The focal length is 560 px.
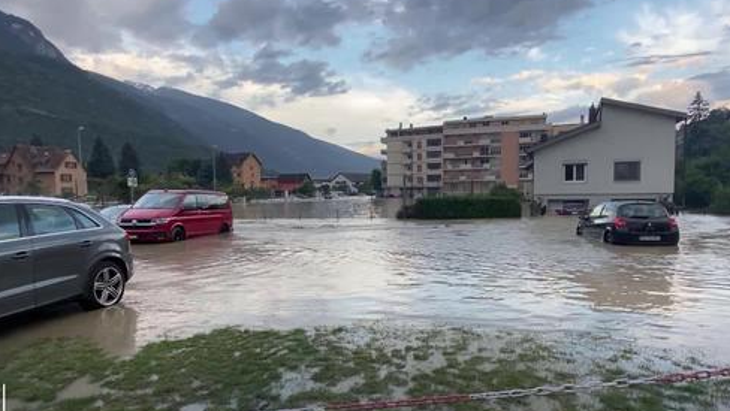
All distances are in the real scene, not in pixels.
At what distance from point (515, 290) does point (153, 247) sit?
457 inches

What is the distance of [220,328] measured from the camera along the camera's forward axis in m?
6.59

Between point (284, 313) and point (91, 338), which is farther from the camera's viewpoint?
point (284, 313)

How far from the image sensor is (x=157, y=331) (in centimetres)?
657

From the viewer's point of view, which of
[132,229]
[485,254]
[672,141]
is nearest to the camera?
[485,254]

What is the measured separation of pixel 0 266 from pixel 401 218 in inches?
1057

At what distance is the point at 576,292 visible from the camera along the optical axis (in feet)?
29.5

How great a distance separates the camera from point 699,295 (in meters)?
8.77

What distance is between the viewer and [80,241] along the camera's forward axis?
24.2 ft

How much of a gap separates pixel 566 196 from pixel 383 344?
1355 inches

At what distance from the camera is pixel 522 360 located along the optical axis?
16.7 feet

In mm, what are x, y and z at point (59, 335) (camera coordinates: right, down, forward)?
(-3452, 1473, 6348)

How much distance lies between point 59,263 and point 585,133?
3520cm

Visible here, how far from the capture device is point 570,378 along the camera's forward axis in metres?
4.57

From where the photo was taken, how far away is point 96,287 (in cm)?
768

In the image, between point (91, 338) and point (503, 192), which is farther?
point (503, 192)

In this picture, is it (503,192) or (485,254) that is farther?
(503,192)

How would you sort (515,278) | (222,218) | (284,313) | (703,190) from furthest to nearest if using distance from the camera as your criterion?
(703,190) > (222,218) > (515,278) > (284,313)

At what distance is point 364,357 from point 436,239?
46.6ft

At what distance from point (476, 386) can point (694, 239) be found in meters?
17.6

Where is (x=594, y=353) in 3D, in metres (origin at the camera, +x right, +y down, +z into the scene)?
(2.23, 1.44, 5.36)

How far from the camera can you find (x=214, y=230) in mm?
21122

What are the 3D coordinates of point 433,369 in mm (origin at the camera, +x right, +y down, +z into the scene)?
(597, 1443, 4853)
